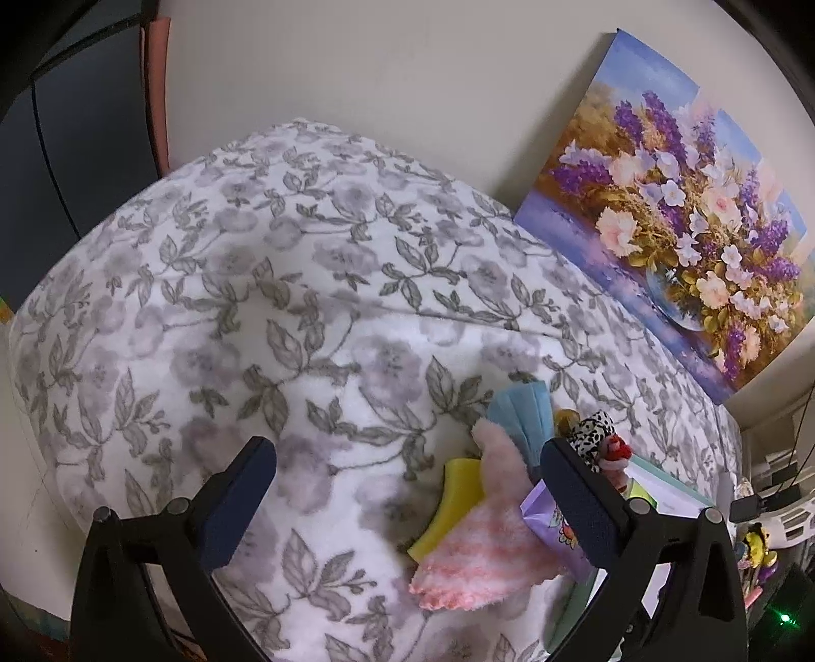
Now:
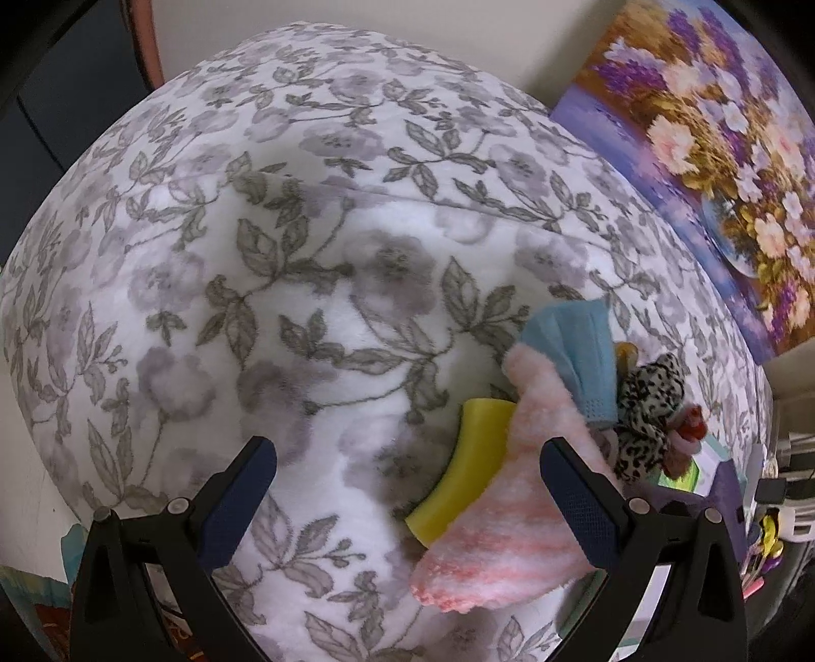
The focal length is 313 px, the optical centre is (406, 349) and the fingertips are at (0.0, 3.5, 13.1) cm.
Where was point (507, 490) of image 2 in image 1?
[477, 513]
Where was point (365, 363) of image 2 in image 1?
[372, 438]
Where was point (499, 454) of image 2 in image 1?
[473, 495]
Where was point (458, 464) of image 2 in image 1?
[444, 505]
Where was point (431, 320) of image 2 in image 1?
[419, 404]
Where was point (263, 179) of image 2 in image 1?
[286, 288]
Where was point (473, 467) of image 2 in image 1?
[455, 505]
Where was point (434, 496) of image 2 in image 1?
[428, 531]
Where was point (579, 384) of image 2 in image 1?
[527, 441]
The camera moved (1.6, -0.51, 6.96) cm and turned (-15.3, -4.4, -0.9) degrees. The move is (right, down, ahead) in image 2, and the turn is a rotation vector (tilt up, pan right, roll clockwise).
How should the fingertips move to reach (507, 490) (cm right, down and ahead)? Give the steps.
In image 1: (477, 513)
Lens distortion: too large to triangulate
Depth ≈ 12.3 cm
Right of the camera ≈ 4.4 cm
Down from the camera ≈ 6.2 cm
From the fingertips = (right, down, depth) - fingertips = (4.4, 6.2, 12.3) - (0.0, 3.5, 13.1) = (4.4, 2.7, -0.8) cm
Between the fingers? no
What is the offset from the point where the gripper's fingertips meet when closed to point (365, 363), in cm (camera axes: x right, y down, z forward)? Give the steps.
In image 1: (372, 438)
Lens distortion: small
With the camera's turn undone = (372, 438) rotated by (15.3, 4.4, 0.9) degrees = (396, 352)
Parallax in x = 396 - 365 = 31 px
Pixels from centre = 396 - 406 = -10 px
Depth = (focal length · move right - pixels from centre · move ahead) / parallax = (313 · 1.6 - (-10) · 6.96) / 31 = (500.8 - (-69.6)) / 31 = 570.4 / 31 = 18.4 cm
Right of the camera = (x - centre x) · depth / focal length = (365 - 406) · 18.4 / 313 = -2.4 cm
Down from the camera = (y - centre y) · depth / focal length = (363 - 349) · 18.4 / 313 = 0.8 cm
From the fingertips = (right, down, depth) - fingertips = (-2.4, 0.8, 18.4) - (0.0, 3.5, 13.1) = (-2.4, -2.7, 5.3) cm
Between the fingers? no
